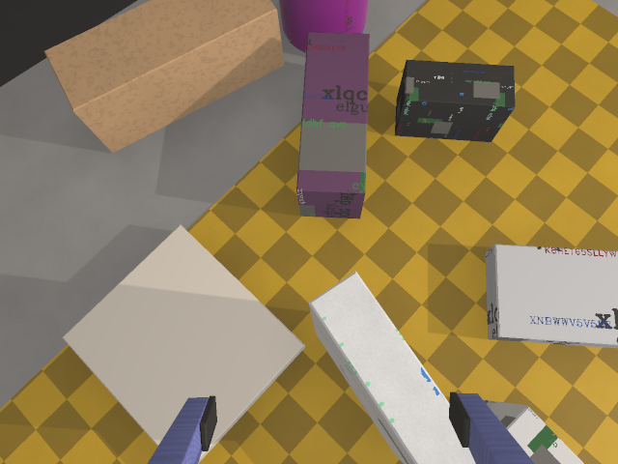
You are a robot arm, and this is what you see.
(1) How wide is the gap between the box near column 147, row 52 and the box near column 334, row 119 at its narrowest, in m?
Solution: 0.02
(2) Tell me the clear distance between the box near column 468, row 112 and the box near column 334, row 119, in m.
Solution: 0.02
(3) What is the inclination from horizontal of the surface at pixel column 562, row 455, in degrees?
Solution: 0
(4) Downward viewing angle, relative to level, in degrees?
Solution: 73
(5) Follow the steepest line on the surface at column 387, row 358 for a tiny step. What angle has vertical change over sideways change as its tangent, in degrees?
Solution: 0
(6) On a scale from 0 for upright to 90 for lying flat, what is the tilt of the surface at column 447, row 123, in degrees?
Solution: 0
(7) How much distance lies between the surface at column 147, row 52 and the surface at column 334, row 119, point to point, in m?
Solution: 0.13
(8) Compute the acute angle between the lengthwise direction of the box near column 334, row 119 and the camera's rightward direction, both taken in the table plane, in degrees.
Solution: 87
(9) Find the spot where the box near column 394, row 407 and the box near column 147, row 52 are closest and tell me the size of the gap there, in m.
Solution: 0.19
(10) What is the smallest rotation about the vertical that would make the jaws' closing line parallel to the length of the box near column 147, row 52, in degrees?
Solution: 29
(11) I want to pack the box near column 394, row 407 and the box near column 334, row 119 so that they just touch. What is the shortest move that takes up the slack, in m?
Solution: 0.07
